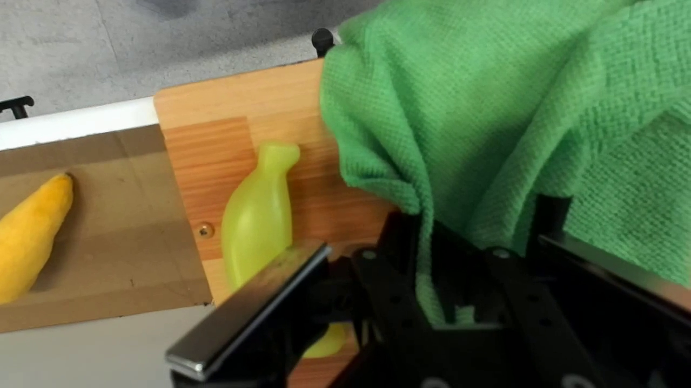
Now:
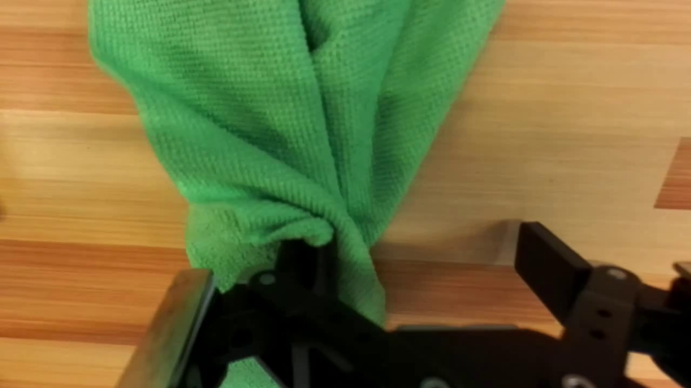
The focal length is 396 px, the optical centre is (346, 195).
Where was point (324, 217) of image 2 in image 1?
moved
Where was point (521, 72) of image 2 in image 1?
out of view
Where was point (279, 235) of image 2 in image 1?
moved
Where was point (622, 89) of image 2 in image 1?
out of view
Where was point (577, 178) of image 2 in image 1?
out of view
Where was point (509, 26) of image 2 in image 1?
out of view
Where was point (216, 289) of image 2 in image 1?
on the gripper
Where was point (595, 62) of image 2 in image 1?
out of view
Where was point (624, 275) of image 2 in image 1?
on the gripper
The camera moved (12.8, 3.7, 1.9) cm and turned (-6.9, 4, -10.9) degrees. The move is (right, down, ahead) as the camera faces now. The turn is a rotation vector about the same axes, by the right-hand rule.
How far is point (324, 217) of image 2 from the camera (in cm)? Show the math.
Match in image 1: it moved, so can't triangulate
Estimated depth ≈ 13.8 cm
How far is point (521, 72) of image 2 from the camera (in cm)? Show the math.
Match in image 1: out of view, so can't triangulate
Estimated depth ≈ 14.1 cm
